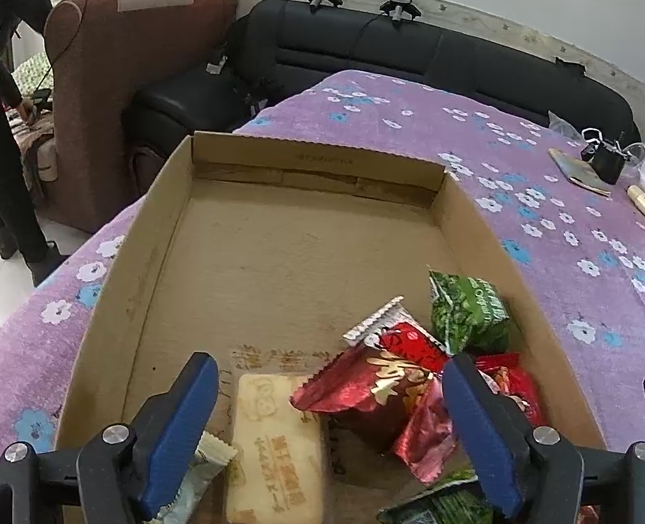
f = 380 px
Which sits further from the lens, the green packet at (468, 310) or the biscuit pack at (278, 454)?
green packet
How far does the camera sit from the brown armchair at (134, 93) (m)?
1.105
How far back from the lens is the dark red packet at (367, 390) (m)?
0.131
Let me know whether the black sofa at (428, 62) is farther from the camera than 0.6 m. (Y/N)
Y.
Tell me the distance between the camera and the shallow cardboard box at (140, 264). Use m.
0.171
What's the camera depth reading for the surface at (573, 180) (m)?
0.427
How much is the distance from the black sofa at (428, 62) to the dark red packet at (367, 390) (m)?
1.458
